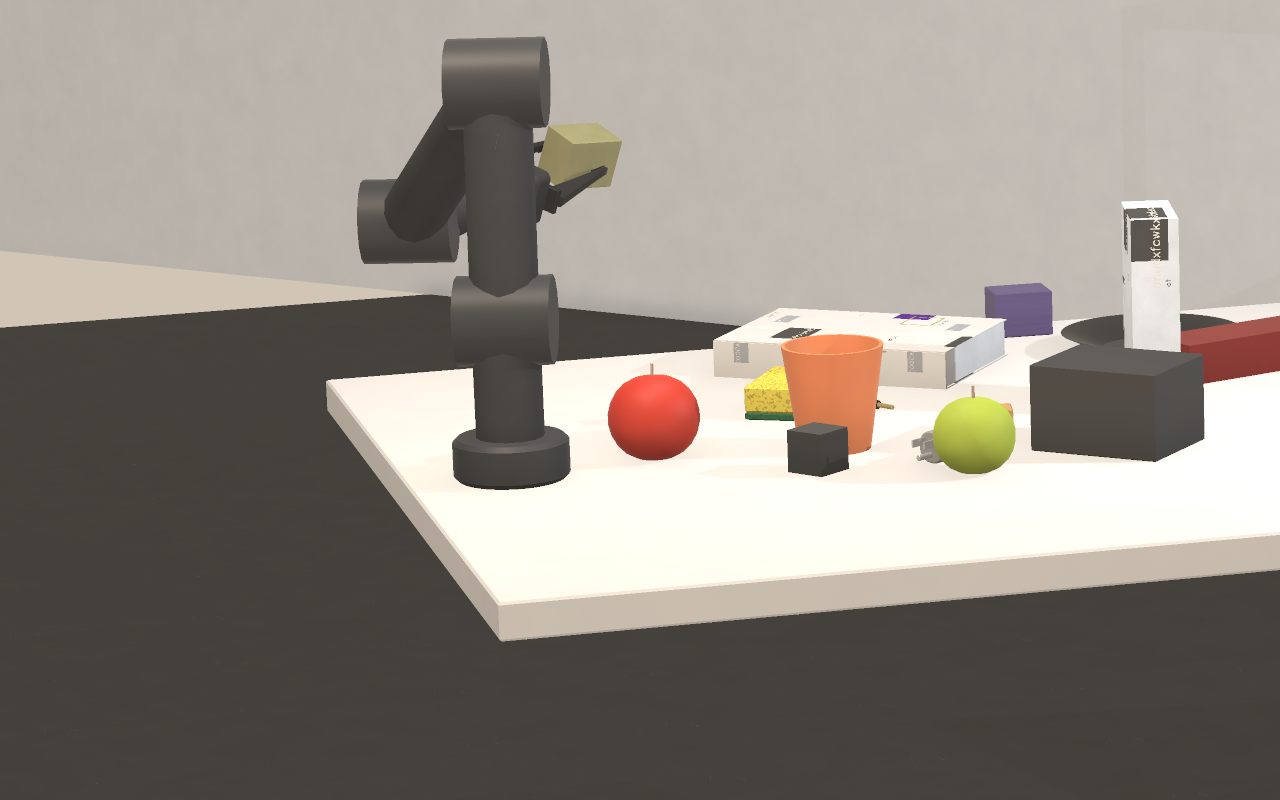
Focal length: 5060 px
Query: Depth comparison between the box at pixel column 1117, row 402 and point column 1206, row 789: which is farther? Return JSON.
Result: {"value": "point column 1206, row 789"}
Query: Estimate the distance between the camera and point column 483, row 272. Use cm. Return JSON.
Result: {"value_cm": 408}
Query: what is distance of the book at pixel column 904, row 337 to the camera
Use cm. Return JSON.
Result: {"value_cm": 447}
Query: Given 900 cm, is the cup at pixel column 835, row 383 nearer the camera than that? Return JSON.
Result: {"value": true}
Query: In this picture, how far from the camera is point column 613, row 579? Use cm. Return JSON.
Result: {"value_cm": 379}
Query: quick q: point column 663, row 426 under 540 cm from the cam? Return JSON.
Result: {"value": true}
Query: distance camera point column 1174, row 416
Use cm. Return JSON.
Result: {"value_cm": 412}
